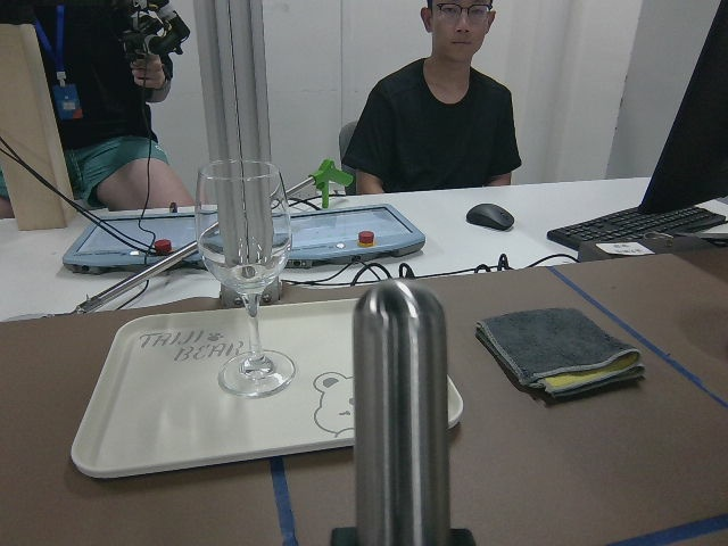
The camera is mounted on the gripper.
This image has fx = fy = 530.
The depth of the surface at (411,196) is 4.4 ft.
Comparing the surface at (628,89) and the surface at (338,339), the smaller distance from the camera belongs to the surface at (338,339).
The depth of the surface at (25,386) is 1.6 ft.
